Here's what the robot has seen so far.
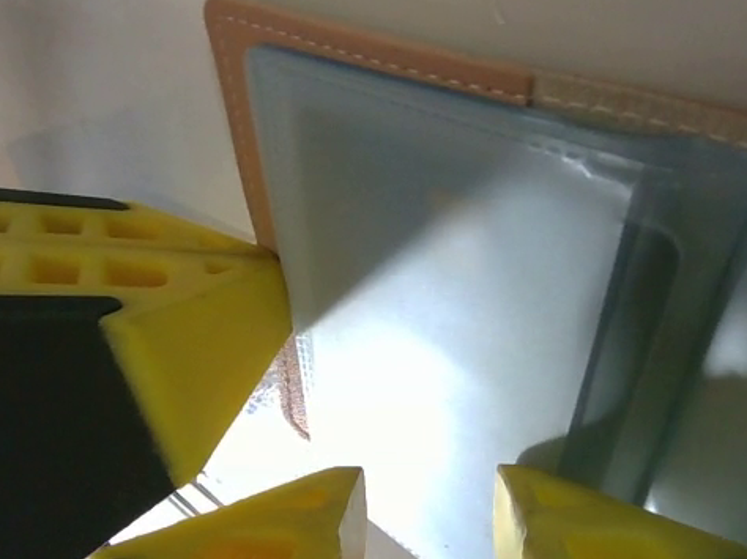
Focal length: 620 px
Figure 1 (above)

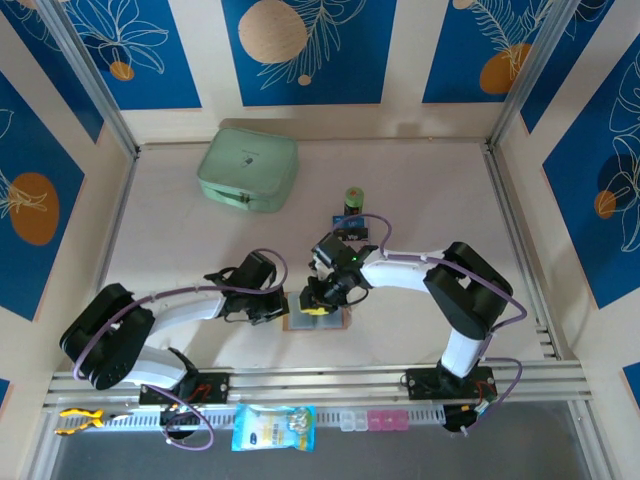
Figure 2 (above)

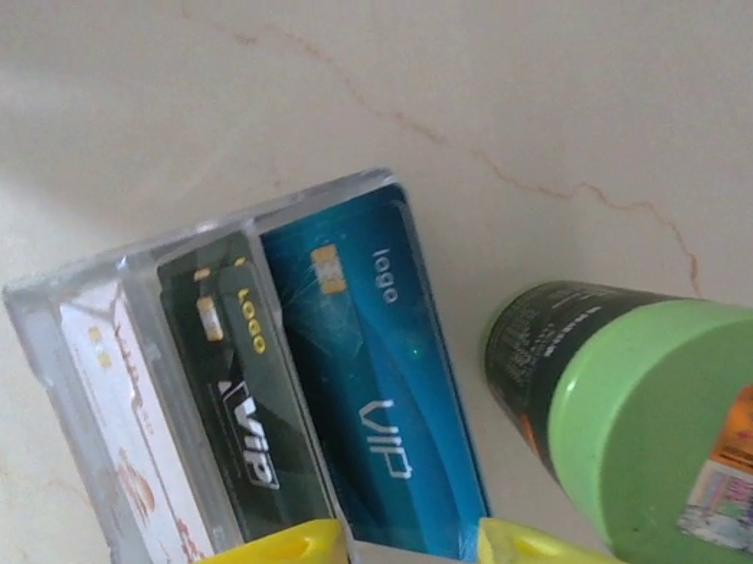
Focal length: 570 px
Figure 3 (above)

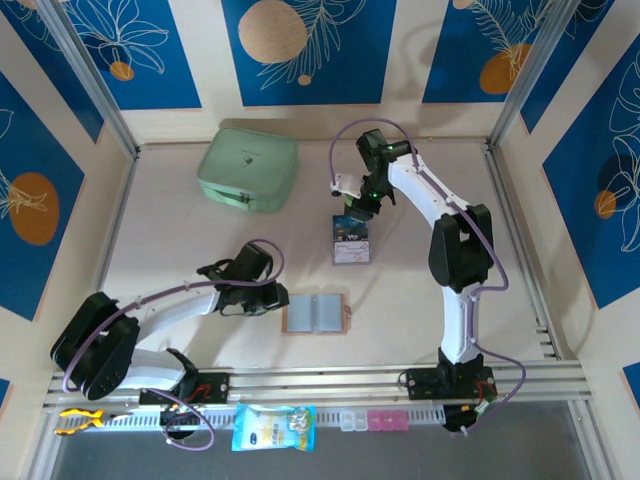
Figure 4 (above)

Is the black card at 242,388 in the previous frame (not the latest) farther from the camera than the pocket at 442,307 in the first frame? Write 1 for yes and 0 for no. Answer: 1
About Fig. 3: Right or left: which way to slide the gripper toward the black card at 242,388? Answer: left
